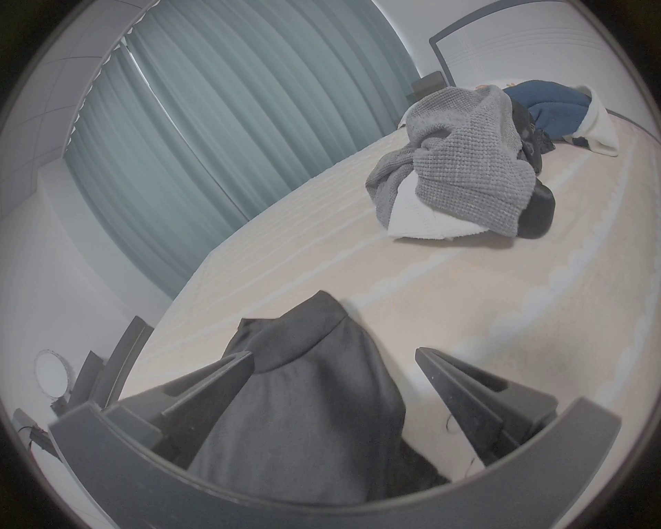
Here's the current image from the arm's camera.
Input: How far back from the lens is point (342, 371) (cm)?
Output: Approx. 10.1 cm
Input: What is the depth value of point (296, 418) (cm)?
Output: Approx. 9.4 cm
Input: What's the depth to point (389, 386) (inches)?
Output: Approx. 3.1 in
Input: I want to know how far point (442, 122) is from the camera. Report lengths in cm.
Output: Approx. 11.3 cm
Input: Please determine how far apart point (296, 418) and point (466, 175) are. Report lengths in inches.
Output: Approx. 7.7 in
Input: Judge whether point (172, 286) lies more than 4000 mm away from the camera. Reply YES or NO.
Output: NO
